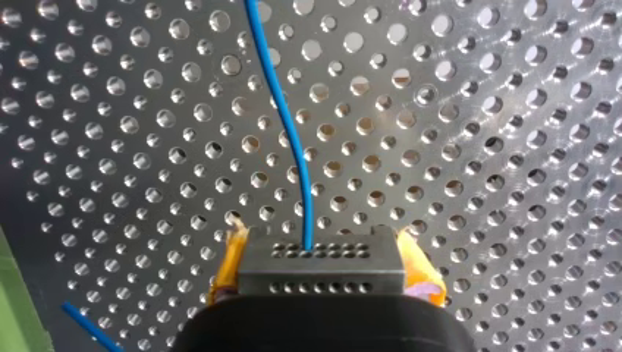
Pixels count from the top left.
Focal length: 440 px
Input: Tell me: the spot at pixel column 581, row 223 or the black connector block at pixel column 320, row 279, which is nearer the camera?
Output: black connector block at pixel column 320, row 279
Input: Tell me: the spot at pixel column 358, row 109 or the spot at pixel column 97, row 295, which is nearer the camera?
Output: spot at pixel column 358, row 109
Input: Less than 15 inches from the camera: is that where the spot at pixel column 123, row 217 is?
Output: Yes
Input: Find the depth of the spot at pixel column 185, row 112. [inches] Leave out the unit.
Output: 8.8
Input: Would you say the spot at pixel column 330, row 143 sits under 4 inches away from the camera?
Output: No
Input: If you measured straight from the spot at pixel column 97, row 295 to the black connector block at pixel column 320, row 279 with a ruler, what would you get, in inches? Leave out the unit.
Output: 8.8
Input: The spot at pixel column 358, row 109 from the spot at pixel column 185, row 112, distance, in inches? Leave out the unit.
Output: 3.4
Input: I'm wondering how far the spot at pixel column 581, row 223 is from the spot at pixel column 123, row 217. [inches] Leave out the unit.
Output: 9.8
